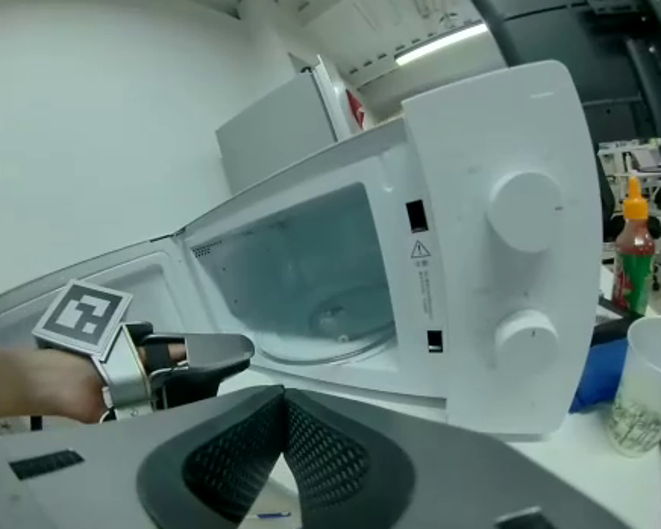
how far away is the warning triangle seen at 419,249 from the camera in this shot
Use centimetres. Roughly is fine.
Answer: 17 cm
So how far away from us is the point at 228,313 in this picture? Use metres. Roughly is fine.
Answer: 0.37 m
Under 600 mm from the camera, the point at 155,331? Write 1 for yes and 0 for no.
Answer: 1
